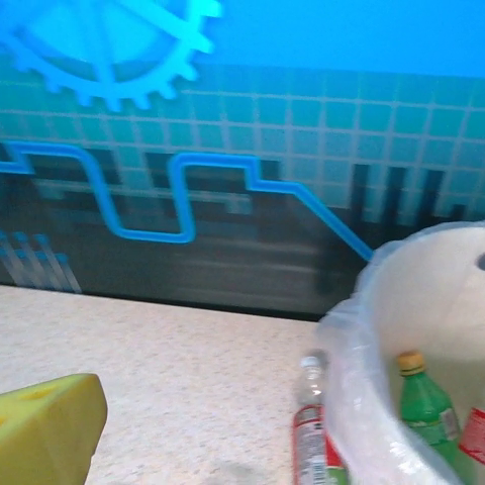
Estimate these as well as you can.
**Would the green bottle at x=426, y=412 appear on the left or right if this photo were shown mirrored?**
left

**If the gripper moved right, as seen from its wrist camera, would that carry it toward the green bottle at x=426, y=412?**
yes

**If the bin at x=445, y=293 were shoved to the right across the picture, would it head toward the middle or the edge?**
the edge

